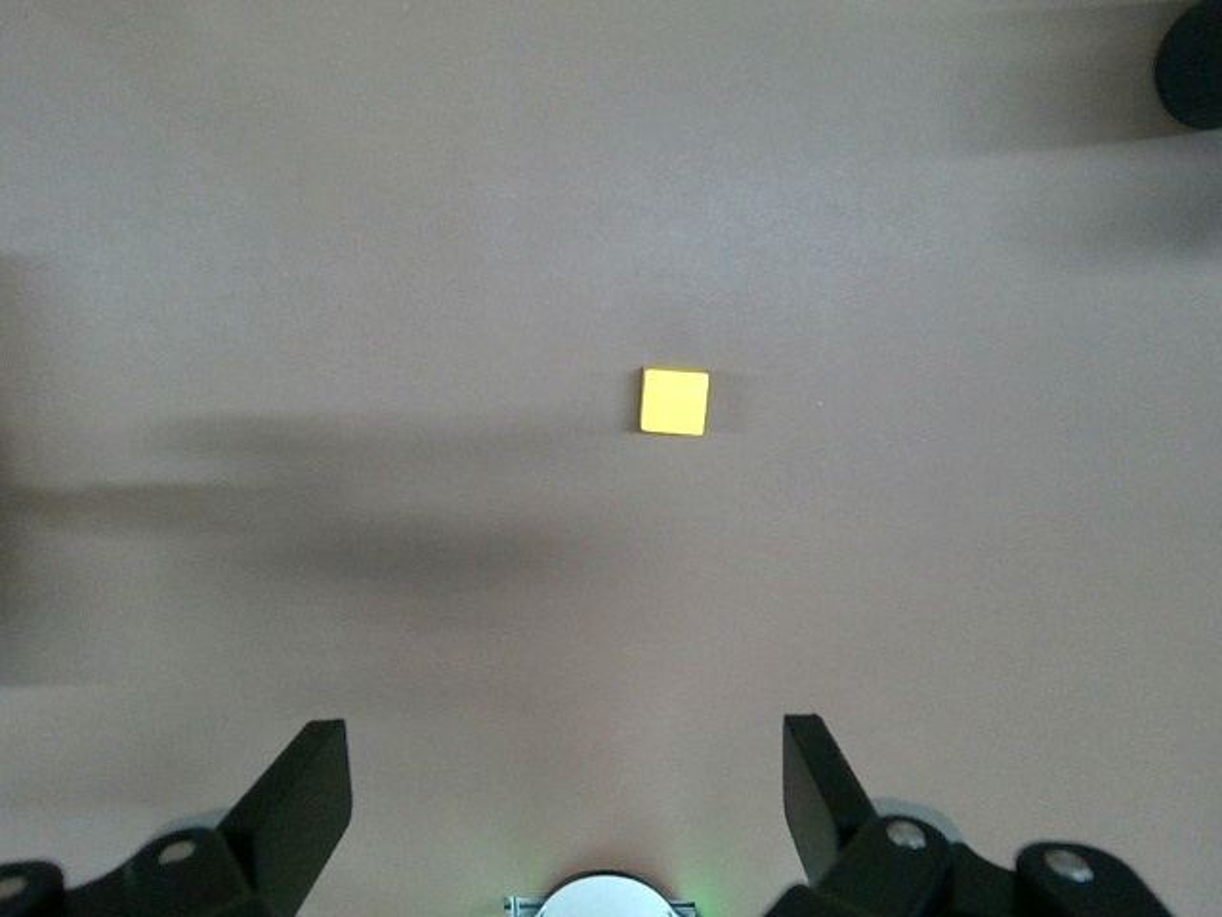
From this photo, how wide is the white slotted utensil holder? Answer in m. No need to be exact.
Not in view
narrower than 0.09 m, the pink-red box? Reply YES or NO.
Not in view
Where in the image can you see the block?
column 674, row 404
